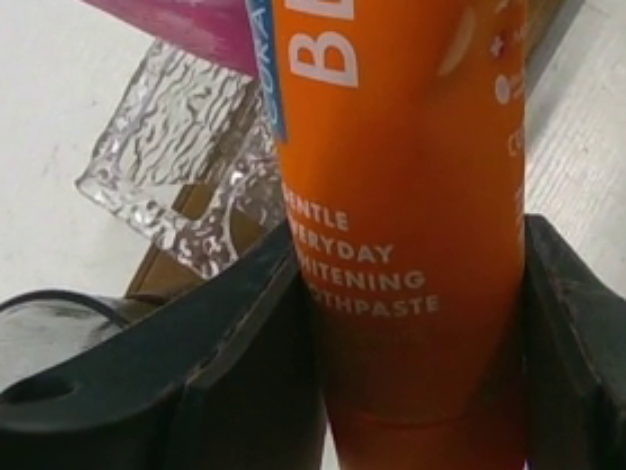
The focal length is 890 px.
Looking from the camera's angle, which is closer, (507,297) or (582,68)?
(507,297)

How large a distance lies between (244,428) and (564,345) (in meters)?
0.033

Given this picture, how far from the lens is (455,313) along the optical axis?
4.30 inches

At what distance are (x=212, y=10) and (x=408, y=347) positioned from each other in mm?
134

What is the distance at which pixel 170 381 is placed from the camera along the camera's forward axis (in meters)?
0.082

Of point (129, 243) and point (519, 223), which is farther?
point (129, 243)

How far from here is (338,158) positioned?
9.8 cm

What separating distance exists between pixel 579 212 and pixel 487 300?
24.9cm

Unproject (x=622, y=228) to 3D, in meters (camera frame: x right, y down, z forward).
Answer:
(0.122, -0.002, 0.338)

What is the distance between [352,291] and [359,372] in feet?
0.044

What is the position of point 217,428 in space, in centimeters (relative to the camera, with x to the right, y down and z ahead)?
(-0.8, 1.7, 8.3)

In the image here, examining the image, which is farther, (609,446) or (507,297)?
(507,297)

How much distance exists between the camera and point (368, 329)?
4.37 inches

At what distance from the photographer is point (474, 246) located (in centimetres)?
10.5

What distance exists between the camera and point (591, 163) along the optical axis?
341 millimetres

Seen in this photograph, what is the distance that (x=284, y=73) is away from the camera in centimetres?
9.8

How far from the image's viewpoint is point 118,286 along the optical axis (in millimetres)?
431

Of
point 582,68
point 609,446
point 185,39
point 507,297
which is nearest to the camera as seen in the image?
point 609,446

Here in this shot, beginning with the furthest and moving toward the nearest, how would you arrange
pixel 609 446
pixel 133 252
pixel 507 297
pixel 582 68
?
pixel 133 252
pixel 582 68
pixel 507 297
pixel 609 446

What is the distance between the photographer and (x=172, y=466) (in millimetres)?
72

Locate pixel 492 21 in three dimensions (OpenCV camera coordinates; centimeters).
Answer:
(1.9, -2.2, 9.0)

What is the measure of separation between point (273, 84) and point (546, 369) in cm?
4.4
